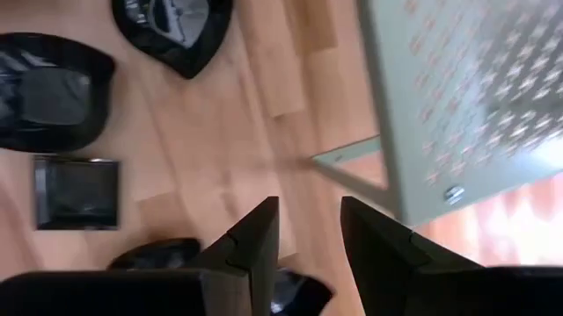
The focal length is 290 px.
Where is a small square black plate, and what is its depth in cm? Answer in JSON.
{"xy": [76, 183], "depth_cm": 23.5}
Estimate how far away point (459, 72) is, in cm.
13.7
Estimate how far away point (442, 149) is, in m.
0.143
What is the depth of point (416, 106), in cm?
13.5
